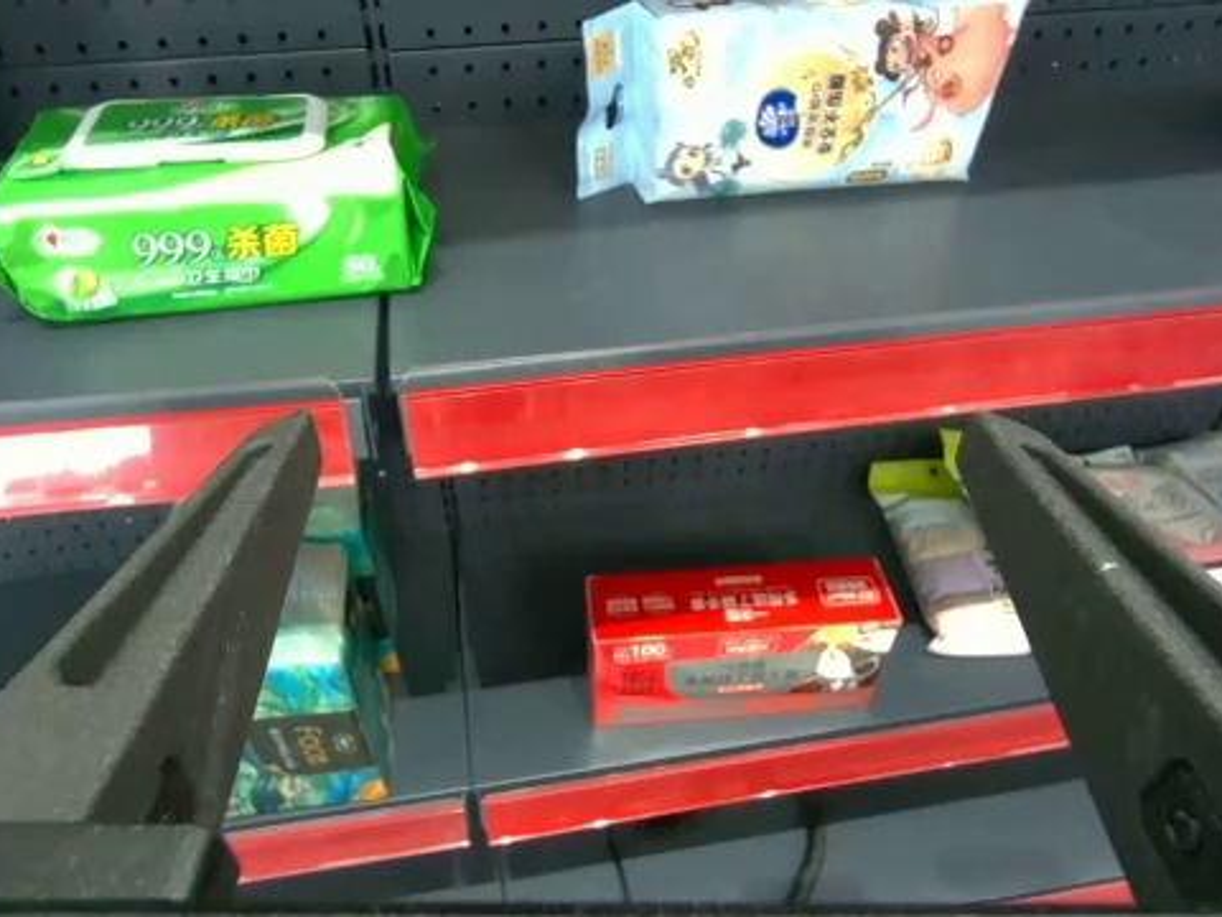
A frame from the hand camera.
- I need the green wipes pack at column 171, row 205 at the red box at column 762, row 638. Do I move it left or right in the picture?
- right
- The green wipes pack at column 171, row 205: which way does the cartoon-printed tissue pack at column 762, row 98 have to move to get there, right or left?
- left
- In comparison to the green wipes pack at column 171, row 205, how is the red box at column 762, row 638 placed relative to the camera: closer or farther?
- farther
